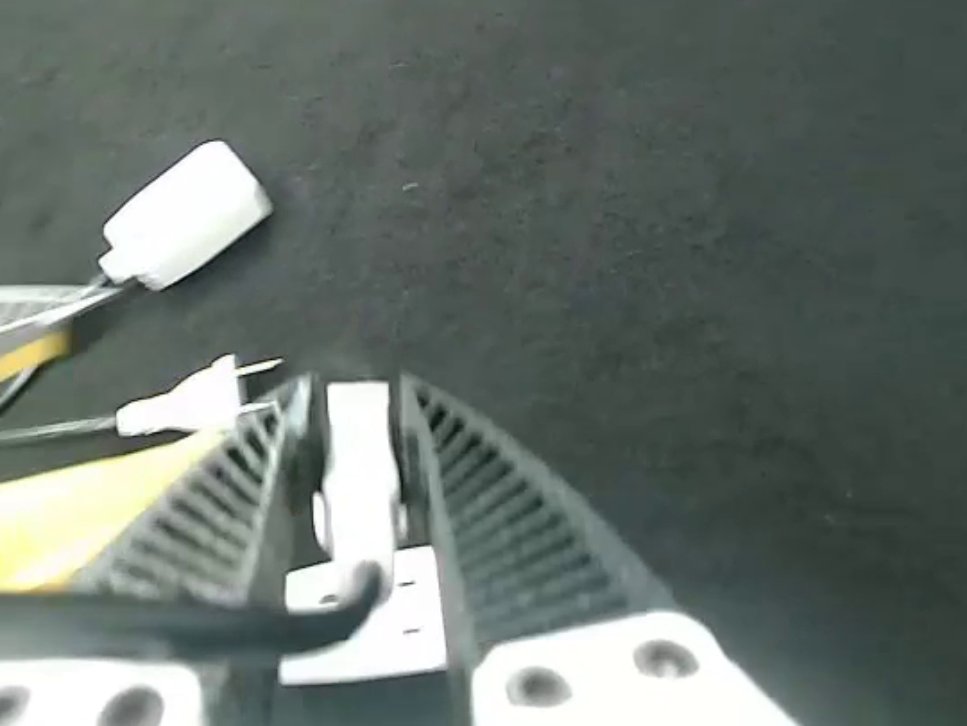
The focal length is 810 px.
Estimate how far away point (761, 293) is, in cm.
25.6
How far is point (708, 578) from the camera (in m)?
0.23
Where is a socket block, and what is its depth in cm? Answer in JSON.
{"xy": [187, 216], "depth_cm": 28.9}
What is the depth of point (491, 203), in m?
0.29
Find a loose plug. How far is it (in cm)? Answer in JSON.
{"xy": [194, 397], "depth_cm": 26.8}
